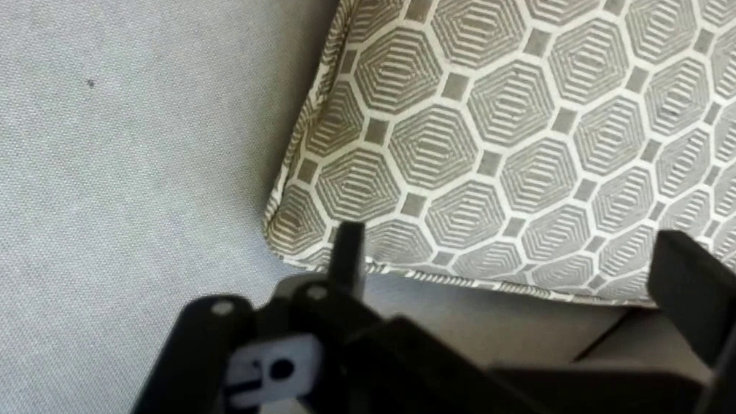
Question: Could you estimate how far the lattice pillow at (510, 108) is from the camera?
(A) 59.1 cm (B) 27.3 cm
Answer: B

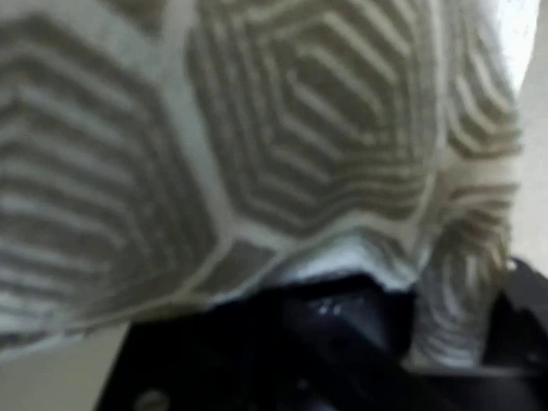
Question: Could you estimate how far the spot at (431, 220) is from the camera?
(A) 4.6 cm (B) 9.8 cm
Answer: B

